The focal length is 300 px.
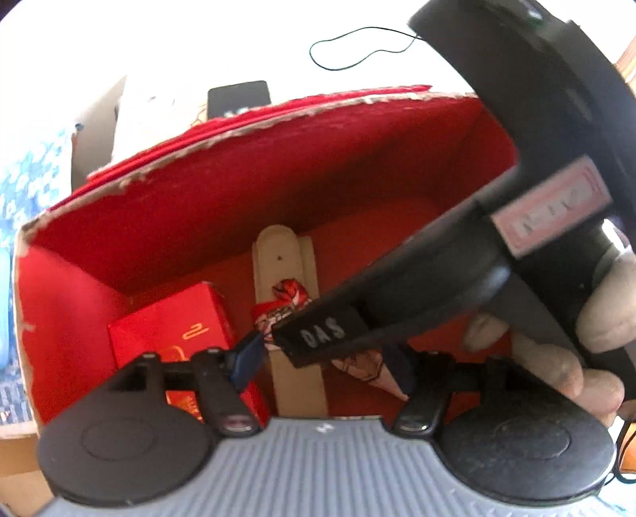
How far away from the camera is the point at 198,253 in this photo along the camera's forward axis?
19.3 centimetres

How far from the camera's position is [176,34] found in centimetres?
31.5

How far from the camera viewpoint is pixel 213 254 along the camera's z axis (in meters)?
0.204

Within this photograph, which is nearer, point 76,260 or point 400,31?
point 76,260

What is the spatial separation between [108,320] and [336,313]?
0.166m

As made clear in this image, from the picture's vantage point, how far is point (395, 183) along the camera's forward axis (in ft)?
0.726

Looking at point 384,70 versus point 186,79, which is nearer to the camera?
point 186,79

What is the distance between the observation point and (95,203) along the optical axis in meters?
0.105

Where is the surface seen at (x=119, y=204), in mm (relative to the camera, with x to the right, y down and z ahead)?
(-100, -29, 115)

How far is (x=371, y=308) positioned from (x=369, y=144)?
11.7cm

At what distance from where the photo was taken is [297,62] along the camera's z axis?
33.5 centimetres

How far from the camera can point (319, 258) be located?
9.16 inches

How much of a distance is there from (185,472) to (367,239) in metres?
0.220

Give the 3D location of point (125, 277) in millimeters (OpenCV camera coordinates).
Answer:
(-142, 9, 173)

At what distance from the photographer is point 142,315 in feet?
0.526

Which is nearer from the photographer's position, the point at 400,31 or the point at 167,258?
the point at 167,258

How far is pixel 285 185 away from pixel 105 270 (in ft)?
0.429

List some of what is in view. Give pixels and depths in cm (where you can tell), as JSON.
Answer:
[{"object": "thin black cord", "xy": [358, 31]}, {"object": "beige strap", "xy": [278, 254], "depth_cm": 19.1}, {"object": "large red box", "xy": [239, 131], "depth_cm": 11.4}, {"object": "small red carton", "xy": [174, 322], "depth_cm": 16.2}, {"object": "black phone", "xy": [239, 97], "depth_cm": 28.3}]
